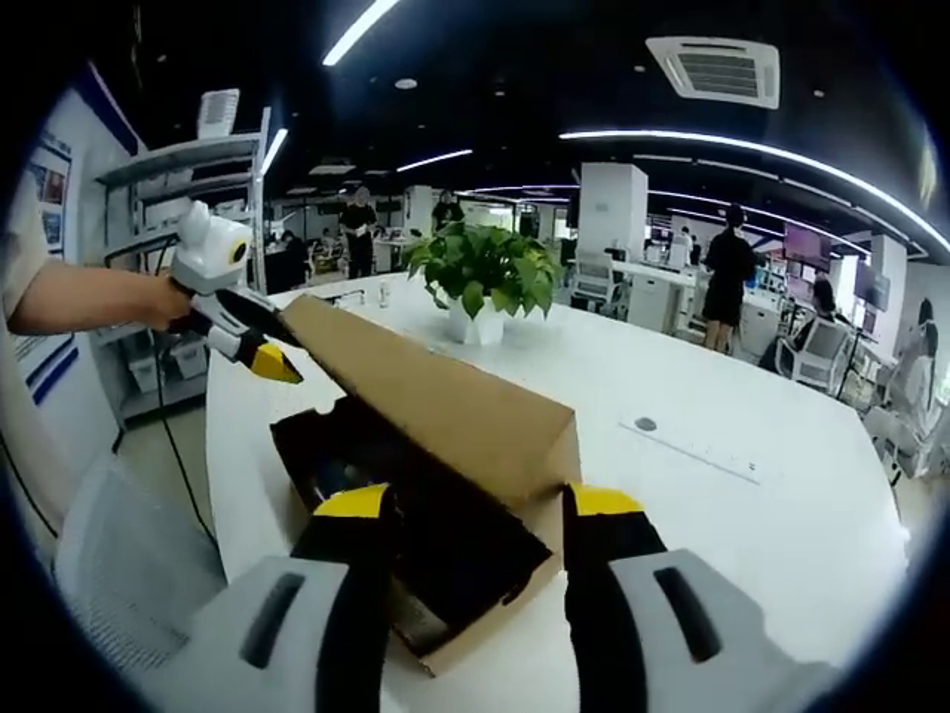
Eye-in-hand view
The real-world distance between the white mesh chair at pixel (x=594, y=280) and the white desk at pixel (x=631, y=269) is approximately 0.439 meters.
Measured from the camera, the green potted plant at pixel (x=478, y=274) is 0.659 meters away.
